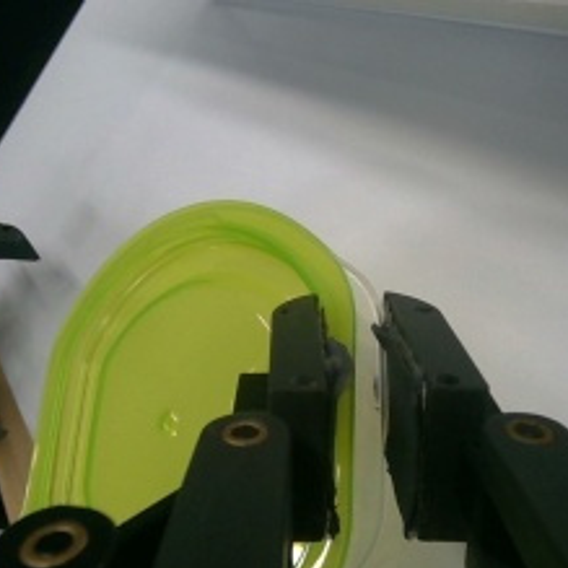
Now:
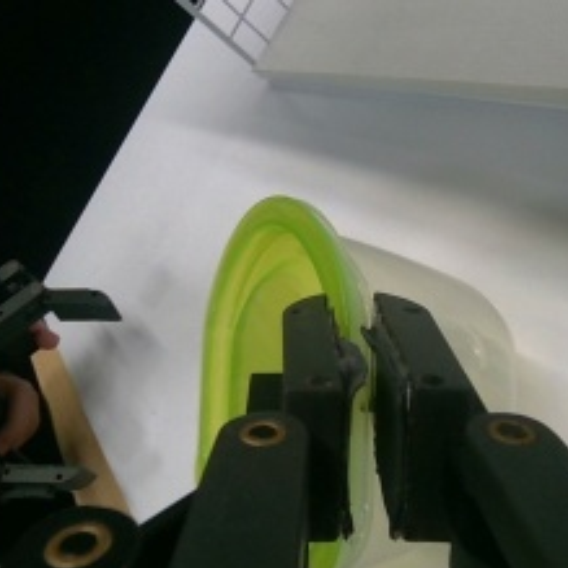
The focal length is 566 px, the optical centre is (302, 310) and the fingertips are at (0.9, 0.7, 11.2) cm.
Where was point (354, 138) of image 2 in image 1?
[305, 63]
